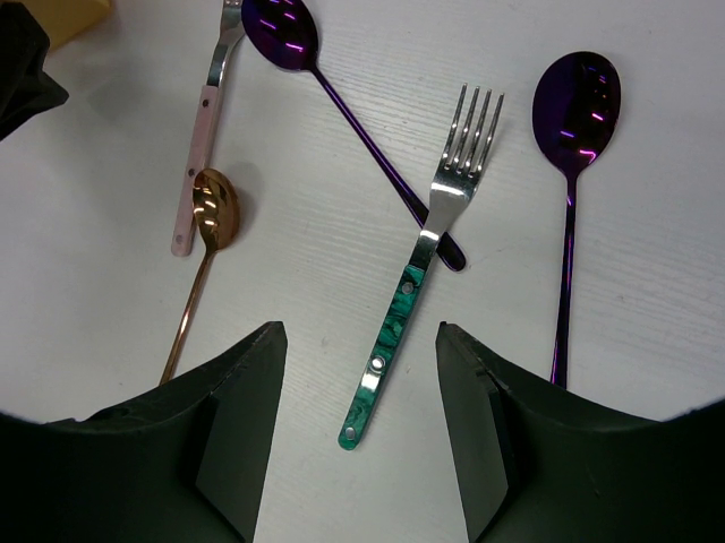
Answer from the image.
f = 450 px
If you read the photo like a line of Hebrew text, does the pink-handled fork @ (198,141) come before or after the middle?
After.

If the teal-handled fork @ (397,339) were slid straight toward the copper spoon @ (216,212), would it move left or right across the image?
Left.

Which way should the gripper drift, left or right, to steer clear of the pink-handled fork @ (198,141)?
Right.

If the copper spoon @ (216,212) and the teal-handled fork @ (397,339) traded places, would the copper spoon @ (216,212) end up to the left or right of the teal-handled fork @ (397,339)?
Right.

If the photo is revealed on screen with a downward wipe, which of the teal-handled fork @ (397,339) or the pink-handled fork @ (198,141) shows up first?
The pink-handled fork.

